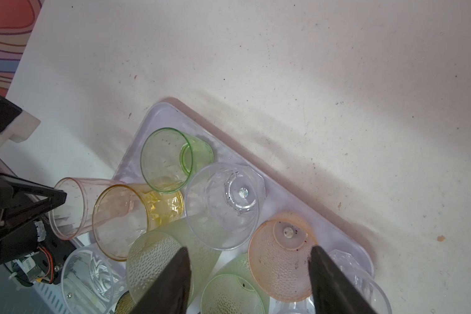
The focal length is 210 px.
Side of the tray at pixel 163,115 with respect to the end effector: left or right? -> Left
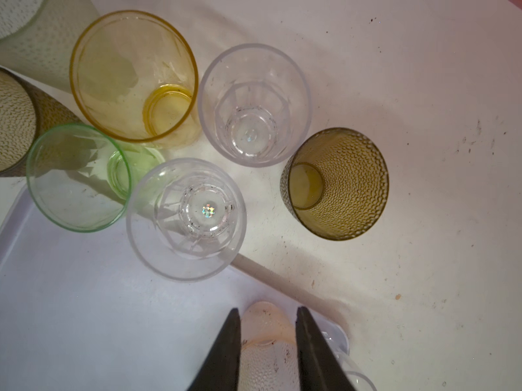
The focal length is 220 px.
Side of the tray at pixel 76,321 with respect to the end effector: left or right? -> Left
